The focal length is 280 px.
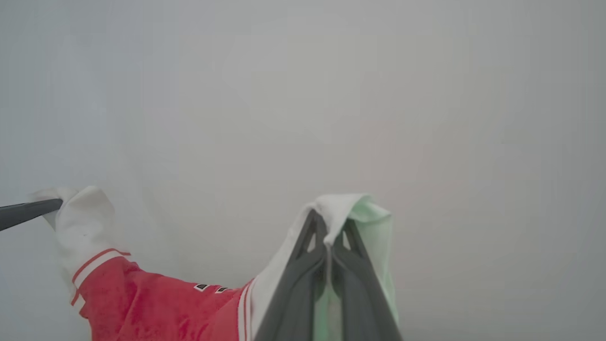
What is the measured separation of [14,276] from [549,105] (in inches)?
44.50

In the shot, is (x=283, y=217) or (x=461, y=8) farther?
(x=283, y=217)

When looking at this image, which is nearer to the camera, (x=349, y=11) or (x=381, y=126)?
(x=349, y=11)

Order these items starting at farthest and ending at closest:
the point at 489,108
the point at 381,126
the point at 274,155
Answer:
the point at 274,155 > the point at 381,126 > the point at 489,108

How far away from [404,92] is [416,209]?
0.22 meters

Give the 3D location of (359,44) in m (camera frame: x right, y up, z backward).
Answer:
(0.087, 0.196, -0.429)

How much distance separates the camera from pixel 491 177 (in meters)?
0.43

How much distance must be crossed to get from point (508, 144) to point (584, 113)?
0.10 metres

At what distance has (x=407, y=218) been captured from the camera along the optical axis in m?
0.53

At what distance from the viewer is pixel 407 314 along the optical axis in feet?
2.01

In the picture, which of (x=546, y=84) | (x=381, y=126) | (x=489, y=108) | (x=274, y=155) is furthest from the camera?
(x=274, y=155)

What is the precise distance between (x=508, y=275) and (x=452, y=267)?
9.2 centimetres

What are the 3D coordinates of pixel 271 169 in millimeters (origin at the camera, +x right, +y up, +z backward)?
(-71, 3, -648)

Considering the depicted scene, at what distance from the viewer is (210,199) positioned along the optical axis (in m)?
0.75

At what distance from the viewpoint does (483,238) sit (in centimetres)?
47.6

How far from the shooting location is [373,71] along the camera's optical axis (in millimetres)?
441

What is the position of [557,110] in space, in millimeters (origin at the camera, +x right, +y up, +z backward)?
(347, 82, -353)

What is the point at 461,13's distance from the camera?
34.5 centimetres

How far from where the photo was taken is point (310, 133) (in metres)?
0.57

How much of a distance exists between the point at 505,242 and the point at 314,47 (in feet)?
1.52

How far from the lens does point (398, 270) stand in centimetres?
58.5

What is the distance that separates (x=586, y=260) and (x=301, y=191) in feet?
1.69

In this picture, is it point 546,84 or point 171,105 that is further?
point 171,105
